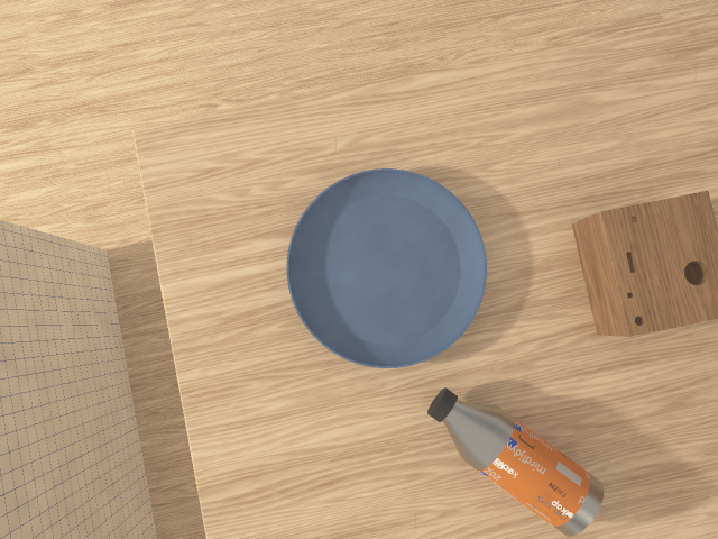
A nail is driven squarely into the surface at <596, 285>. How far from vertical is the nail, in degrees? 90
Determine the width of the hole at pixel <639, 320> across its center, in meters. 0.008
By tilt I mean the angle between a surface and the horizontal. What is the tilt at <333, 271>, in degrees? 0
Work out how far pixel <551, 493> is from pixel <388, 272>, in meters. 0.248
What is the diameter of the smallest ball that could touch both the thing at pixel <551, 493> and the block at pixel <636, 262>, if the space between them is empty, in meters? 0.116
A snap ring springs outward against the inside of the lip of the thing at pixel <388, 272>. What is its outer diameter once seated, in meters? 0.189
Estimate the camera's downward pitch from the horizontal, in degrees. 85
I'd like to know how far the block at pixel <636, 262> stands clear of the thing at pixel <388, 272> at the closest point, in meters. 0.097
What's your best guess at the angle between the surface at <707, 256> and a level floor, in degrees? 1
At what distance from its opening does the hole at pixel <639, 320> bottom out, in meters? 0.006
